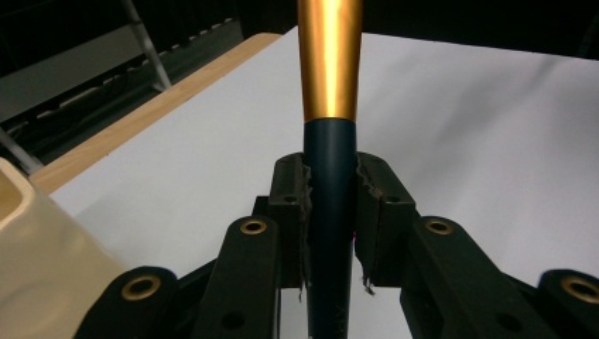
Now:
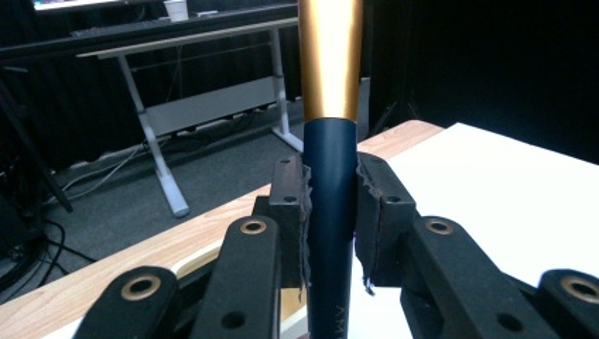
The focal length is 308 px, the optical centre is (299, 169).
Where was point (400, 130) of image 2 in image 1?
[244, 46]
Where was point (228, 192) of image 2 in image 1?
hidden
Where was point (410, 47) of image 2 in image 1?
out of view
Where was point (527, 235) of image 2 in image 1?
hidden
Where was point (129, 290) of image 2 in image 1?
on the gripper
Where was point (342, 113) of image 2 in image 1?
moved
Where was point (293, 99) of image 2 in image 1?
[169, 48]
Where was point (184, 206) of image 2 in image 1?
hidden
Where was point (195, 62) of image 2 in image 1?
[20, 21]
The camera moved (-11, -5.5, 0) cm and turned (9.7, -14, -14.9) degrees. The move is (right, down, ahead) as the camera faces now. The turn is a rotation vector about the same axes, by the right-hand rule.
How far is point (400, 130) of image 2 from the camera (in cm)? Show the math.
Same point in image 1: (244, 46)
Lens distortion: small
With the camera's turn undone = (244, 46) rotated by (-9.7, 14, 14.9) degrees = (345, 103)
Disparity in x = 345 − 400 = -55 px
Pixels from centre = 345 − 299 = 46 px
Depth = (focal length × move right − pixels from centre × move ahead) ÷ disparity = (308 × (-11) − 46 × 0) ÷ (-55) = (-3388 − 0) ÷ (-55) = -3388 ÷ (-55) = 61.6 cm
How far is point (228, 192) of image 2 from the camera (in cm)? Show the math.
Same point in image 1: hidden, so can't triangulate
Depth ≈ 152.3 cm
